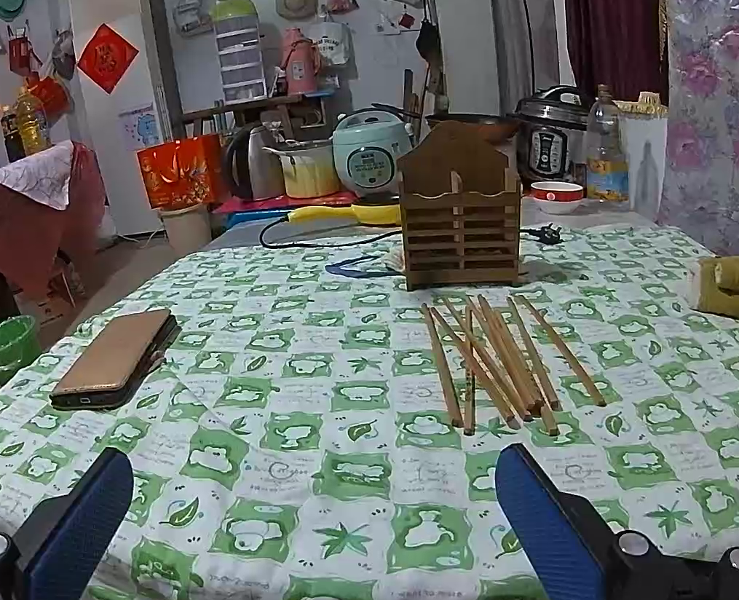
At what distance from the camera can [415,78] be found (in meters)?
2.395

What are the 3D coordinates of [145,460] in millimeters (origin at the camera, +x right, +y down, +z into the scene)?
(-150, 109, 263)

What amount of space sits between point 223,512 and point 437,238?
15.46 inches

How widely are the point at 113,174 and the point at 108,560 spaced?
280.1 cm

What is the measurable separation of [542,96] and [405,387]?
42.61 inches

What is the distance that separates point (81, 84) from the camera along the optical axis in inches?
81.51

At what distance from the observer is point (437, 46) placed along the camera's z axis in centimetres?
222.8

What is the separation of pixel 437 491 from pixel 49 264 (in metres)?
1.869

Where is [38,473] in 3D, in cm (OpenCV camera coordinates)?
(-23.5, 12.3, 23.8)

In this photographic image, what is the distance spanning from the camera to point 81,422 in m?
0.302

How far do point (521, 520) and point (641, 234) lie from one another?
786 mm

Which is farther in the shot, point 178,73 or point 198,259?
point 178,73

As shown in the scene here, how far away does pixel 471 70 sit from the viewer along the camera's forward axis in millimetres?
2208

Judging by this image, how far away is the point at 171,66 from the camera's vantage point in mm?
2302

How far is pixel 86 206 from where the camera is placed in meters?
1.779

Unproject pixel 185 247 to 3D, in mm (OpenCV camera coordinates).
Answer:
(-911, -272, 2093)

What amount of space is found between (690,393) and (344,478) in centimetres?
28.8

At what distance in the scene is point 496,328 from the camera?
0.425 metres

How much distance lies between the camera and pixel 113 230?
2.580 m

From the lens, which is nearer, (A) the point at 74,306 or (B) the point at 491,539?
(B) the point at 491,539

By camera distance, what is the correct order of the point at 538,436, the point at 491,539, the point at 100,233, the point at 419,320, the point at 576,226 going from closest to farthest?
the point at 491,539, the point at 538,436, the point at 419,320, the point at 576,226, the point at 100,233

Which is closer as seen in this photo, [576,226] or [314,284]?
[314,284]

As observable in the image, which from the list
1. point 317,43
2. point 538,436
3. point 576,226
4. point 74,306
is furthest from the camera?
point 317,43
